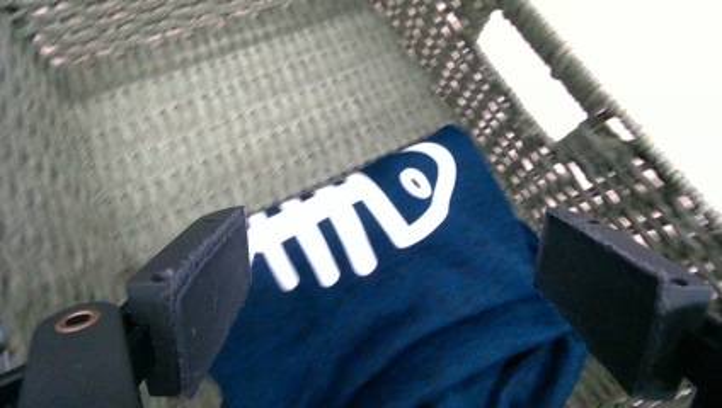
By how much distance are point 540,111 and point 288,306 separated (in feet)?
0.859

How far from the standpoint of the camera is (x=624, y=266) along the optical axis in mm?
71

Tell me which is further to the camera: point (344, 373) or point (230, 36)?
point (230, 36)

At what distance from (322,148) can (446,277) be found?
13.2 cm

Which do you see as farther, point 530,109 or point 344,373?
point 530,109

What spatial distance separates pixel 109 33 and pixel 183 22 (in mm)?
50

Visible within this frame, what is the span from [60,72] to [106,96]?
1.37 inches

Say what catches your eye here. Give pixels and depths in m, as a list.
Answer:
- shirt (426,281): 0.189 m

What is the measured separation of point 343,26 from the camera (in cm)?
31.1

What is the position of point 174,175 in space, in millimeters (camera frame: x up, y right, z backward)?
(19, -127, -250)

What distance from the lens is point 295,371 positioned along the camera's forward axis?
17.1 cm

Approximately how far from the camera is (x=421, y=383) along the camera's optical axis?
6.53 inches

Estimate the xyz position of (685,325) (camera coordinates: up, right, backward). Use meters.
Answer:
(-0.021, 0.056, -0.064)

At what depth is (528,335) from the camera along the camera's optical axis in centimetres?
18.3

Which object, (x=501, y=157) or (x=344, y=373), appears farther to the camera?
(x=501, y=157)

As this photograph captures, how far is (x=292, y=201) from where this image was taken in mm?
193

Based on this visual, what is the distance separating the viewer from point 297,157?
10.39 inches

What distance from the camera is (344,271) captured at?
0.184 metres
